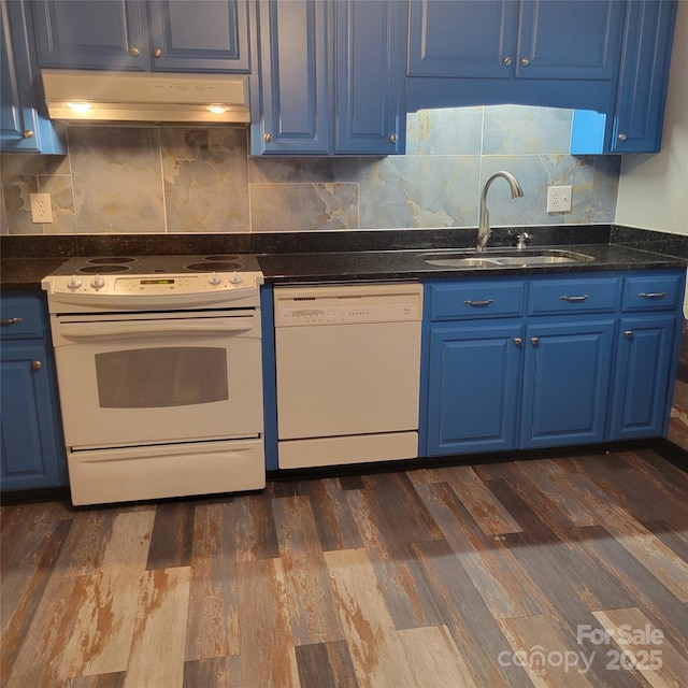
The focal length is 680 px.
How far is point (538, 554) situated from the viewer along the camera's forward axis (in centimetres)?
235

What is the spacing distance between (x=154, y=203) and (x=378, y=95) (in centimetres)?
108

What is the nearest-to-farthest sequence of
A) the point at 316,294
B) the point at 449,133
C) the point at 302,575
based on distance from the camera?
the point at 302,575, the point at 316,294, the point at 449,133

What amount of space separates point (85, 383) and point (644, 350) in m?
2.34

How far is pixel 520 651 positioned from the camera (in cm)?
189

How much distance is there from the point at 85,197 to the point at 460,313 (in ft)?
5.51

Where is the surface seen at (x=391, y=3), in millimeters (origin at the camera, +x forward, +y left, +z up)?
(2688, -188, 1337)

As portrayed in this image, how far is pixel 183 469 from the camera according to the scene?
8.74 ft

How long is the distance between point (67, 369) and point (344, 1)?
5.74 feet

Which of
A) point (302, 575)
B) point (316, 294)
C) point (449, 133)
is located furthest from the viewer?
point (449, 133)

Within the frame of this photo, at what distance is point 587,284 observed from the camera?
113 inches

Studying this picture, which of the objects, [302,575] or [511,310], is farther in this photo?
[511,310]

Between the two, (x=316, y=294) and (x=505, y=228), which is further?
(x=505, y=228)

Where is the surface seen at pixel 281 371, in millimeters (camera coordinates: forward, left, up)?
(2695, 248, -108)

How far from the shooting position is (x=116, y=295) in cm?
242

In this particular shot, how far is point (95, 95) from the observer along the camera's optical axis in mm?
2496

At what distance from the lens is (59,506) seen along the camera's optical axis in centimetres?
267

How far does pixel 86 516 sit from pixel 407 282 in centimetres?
153

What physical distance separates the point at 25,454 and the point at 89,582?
661 millimetres

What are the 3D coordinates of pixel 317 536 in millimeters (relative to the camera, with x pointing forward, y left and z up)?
(2463, 95, -695)

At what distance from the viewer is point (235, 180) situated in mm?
3047

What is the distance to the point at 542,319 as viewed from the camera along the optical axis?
2879 millimetres
